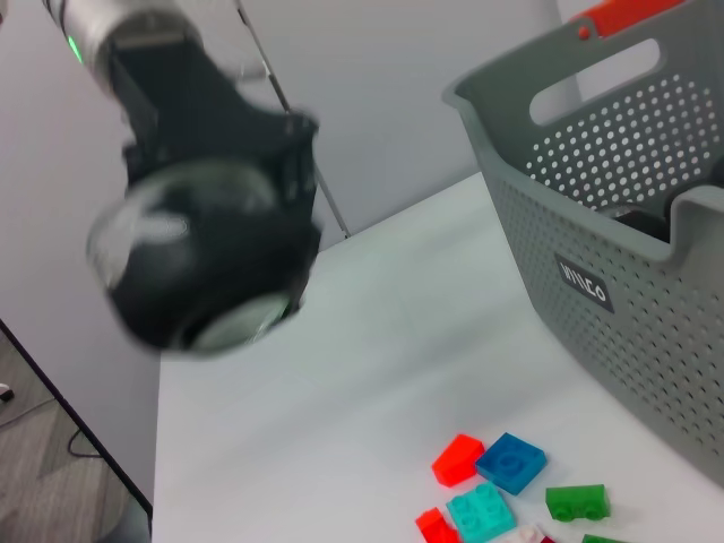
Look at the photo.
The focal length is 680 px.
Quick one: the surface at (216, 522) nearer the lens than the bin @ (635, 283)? No.
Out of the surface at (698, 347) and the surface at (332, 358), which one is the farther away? The surface at (332, 358).
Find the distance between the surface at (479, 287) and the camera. 24.3 in.
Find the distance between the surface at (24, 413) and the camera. 97.7 in.
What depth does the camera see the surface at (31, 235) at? 29.4 in.
